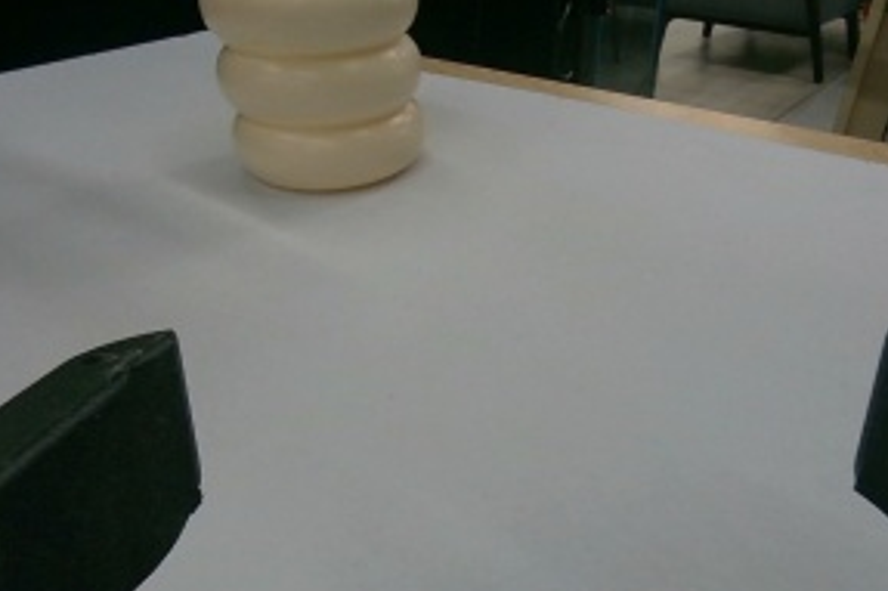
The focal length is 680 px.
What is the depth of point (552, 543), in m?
0.172
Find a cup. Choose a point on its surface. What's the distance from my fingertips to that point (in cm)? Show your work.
Where the fingertips would meet: at (531, 403), depth ≈ 11.2 cm
Cup: at (323, 88), depth ≈ 30.9 cm
Forward = object depth − fingertip depth = 30.9 − 11.2 = 19.7 cm
Right of the fingertips ≈ -8.0 cm
Down from the fingertips ≈ -13.4 cm
Distance = √(forward² + right² + down²) = √(19.7² + (-8.0)² + (-13.4)²) = 25.1 cm
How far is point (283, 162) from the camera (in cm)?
33.2
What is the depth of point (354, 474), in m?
0.192
